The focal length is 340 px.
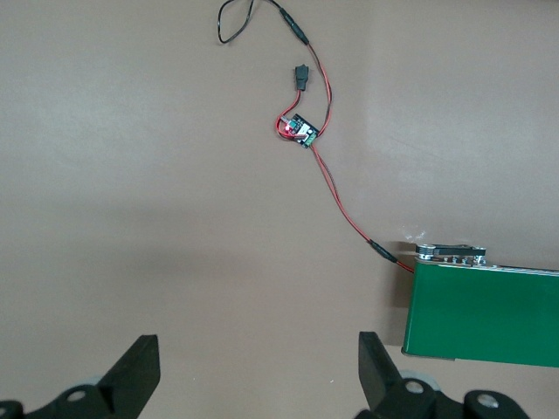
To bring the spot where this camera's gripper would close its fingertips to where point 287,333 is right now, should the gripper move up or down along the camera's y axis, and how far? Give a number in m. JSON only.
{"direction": "down", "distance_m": 0.154}

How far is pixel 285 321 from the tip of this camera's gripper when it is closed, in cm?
45.7

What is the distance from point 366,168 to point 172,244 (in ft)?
1.17

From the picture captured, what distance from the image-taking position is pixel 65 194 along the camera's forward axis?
577 millimetres

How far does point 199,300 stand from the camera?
0.60 metres

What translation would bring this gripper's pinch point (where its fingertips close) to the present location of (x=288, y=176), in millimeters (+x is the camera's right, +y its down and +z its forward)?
(21, -124, 406)

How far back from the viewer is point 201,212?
57.9 centimetres

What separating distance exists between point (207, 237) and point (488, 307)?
466 mm

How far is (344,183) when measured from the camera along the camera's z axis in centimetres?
57.0

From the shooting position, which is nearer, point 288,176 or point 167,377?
point 288,176

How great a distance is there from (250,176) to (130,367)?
0.46m

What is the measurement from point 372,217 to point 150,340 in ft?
1.59

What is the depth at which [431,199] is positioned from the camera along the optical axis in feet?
1.88

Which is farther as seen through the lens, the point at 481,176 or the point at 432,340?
the point at 481,176

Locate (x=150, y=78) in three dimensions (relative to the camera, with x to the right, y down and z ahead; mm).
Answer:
(-216, -222, 551)

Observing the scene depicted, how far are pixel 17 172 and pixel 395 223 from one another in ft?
2.13

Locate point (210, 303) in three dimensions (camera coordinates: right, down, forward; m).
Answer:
(-0.128, 0.160, 0.599)

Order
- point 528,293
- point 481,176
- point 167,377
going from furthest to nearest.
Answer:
point 167,377
point 481,176
point 528,293

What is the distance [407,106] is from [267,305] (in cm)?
41.1

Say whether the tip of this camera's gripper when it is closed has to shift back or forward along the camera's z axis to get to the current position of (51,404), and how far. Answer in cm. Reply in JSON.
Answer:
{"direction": "back", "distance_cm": 6.4}

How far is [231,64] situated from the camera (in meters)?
0.55

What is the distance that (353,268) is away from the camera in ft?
1.93

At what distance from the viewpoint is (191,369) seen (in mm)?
615

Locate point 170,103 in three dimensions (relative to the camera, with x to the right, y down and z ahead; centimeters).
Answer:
(-18.4, -18.1, 55.6)

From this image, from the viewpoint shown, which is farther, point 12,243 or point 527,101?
point 12,243

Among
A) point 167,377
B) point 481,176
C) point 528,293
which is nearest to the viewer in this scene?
point 528,293

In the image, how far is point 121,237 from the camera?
0.59m
